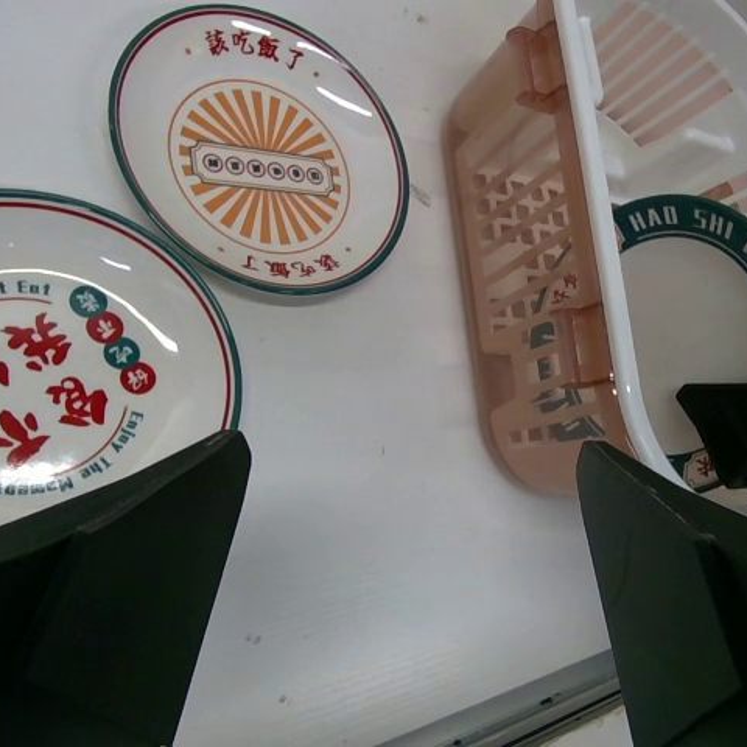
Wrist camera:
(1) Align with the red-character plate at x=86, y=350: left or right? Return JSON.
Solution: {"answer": "left"}
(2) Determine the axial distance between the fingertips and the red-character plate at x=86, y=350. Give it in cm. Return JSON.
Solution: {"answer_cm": 13.5}
